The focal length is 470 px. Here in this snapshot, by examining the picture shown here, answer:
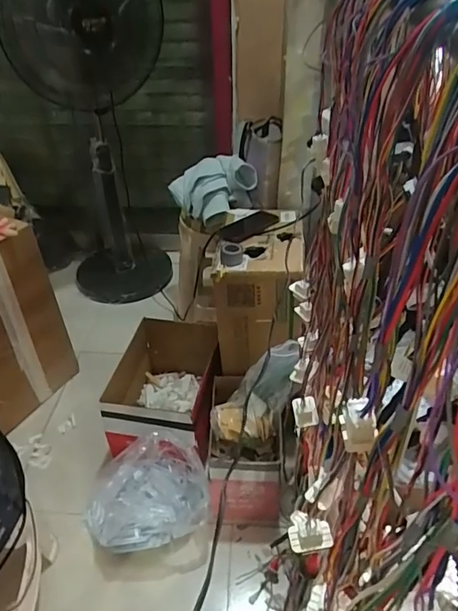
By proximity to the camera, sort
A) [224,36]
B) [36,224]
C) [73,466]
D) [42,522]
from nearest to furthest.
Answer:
[42,522], [73,466], [224,36], [36,224]

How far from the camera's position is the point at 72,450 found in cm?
139.8

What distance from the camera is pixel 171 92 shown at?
7.817 ft

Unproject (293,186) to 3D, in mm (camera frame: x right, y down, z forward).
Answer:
(203, -371, 1467)

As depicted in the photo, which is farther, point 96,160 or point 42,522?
point 96,160

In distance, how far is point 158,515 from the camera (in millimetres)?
1108

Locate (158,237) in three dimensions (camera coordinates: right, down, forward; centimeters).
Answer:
(-36.3, -34.7, 240.1)

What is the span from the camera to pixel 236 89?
1929mm

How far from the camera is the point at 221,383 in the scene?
129.7 centimetres

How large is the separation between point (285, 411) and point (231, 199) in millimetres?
747

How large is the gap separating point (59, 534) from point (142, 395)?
0.453 meters

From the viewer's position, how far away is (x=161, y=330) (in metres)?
1.493

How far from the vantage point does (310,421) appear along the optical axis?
610mm

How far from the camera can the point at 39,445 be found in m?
1.397

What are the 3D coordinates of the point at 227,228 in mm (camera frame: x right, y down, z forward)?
(-3, -225, 1372)

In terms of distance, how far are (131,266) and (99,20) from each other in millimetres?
969

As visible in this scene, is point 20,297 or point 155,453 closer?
point 155,453

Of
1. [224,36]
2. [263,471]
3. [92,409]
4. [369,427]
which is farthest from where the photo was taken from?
[224,36]

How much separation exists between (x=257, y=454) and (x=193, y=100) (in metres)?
2.014

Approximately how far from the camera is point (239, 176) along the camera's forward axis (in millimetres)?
1587

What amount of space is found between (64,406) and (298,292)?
3.392 ft

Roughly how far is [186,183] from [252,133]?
0.292 meters
